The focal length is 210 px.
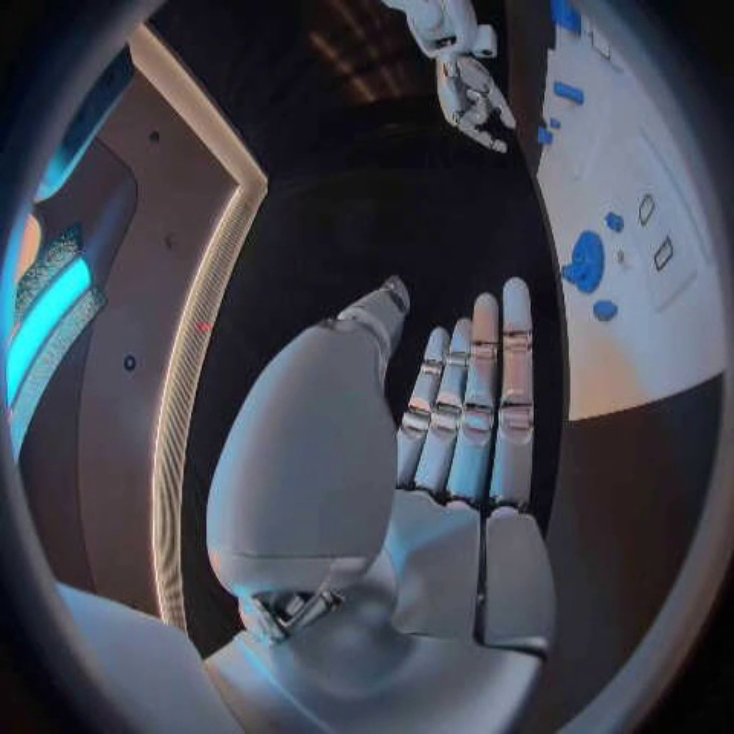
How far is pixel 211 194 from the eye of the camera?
3.800 ft

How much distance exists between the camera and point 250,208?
4.839 ft

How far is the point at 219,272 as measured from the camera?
4.093 feet

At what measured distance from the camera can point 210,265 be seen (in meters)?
1.214

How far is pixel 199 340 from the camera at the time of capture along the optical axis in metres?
1.097

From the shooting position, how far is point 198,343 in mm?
1089

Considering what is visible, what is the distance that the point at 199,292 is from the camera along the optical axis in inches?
44.99

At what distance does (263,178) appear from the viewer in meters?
1.599

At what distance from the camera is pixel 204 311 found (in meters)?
1.144

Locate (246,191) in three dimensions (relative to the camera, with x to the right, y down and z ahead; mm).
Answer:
(-1160, -1316, 1482)
